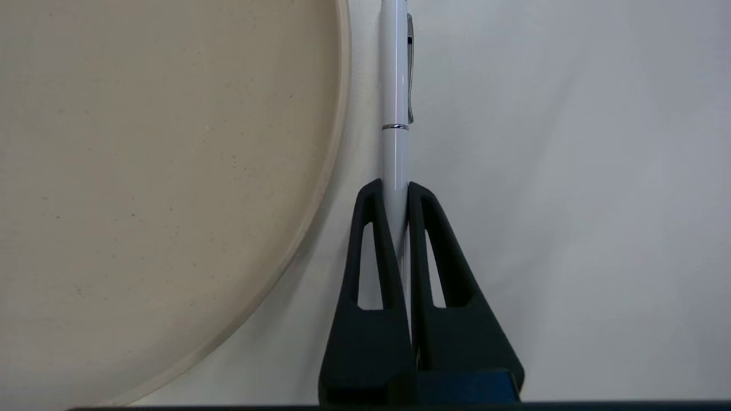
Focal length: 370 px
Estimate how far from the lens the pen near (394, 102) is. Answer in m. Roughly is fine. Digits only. 0.11
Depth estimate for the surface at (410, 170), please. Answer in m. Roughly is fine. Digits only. 0.14
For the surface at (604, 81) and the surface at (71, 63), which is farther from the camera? surface at (604, 81)
